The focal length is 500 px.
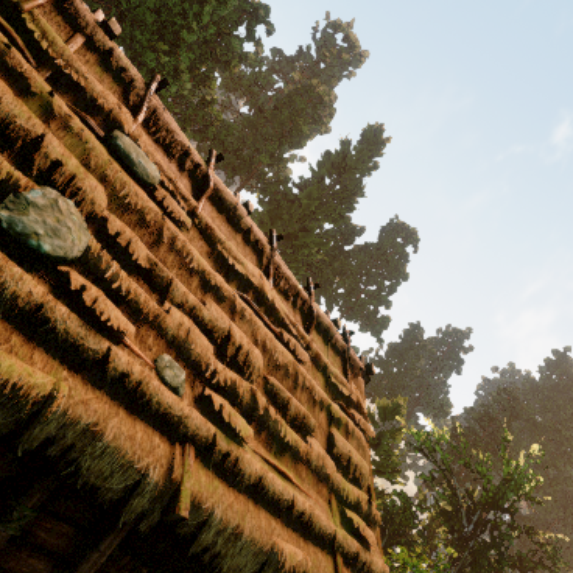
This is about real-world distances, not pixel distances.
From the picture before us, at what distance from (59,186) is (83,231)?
0.79 metres

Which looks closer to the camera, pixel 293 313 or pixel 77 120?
pixel 77 120

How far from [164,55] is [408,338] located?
4696 cm

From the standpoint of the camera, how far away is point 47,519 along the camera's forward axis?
5.61 metres

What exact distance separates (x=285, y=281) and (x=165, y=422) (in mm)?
5293

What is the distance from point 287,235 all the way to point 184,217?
135 ft

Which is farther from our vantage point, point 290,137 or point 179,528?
point 290,137

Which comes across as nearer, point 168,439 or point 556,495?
point 168,439

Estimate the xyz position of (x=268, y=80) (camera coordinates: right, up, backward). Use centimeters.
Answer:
(-185, 2298, -5507)

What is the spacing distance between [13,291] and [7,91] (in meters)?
2.54

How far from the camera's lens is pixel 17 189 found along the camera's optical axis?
554cm

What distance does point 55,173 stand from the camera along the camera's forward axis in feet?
20.8

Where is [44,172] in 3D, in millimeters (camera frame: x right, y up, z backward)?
(-2888, 1383, -6177)

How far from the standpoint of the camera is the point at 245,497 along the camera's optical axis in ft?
23.5

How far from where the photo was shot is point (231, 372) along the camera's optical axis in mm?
7744

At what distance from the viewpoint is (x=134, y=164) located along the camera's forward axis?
7472 mm

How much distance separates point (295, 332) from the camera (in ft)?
34.5

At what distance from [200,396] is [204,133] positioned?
36.9 m

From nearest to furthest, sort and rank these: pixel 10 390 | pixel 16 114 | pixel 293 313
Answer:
pixel 10 390, pixel 16 114, pixel 293 313

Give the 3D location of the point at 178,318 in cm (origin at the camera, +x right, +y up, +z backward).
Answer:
(-150, -44, -715)

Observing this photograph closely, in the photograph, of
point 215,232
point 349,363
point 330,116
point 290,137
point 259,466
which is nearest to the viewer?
point 259,466

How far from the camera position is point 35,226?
533 centimetres

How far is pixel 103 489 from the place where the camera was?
5504mm
